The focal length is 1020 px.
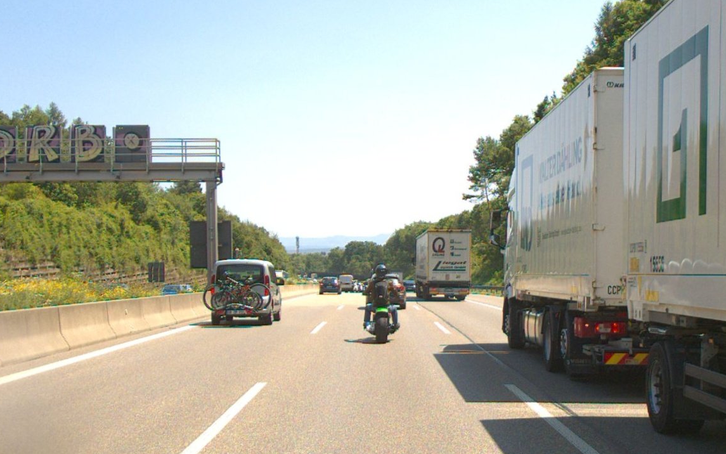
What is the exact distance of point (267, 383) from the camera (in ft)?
46.2

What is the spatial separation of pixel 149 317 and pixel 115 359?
9206 mm

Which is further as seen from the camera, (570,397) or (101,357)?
(101,357)

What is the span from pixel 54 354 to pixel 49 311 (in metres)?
1.01

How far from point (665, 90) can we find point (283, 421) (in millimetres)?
4989

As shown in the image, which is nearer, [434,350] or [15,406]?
[15,406]

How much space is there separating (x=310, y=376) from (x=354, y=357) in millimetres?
3294

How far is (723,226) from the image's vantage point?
816cm

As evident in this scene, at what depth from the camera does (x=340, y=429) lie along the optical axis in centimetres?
999

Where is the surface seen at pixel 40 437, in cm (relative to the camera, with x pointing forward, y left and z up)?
(947, 297, -185)

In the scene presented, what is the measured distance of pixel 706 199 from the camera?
8524mm

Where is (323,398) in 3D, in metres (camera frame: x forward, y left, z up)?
(12.41, 0.48, -1.99)

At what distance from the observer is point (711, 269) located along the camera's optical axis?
8.46 metres

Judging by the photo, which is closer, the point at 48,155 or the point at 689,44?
the point at 689,44

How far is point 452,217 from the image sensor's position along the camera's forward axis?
194 feet

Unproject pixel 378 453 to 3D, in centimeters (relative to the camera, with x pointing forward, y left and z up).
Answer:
(860, -13, -183)

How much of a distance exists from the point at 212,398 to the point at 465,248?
47.3m

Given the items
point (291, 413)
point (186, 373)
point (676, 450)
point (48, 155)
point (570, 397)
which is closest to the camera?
point (676, 450)

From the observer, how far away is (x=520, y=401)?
12.3 meters

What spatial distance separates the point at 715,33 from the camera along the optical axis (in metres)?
8.41

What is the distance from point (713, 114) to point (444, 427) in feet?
12.8

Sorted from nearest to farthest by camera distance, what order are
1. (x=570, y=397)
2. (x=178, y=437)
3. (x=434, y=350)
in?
(x=178, y=437)
(x=570, y=397)
(x=434, y=350)

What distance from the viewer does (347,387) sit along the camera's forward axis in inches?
532
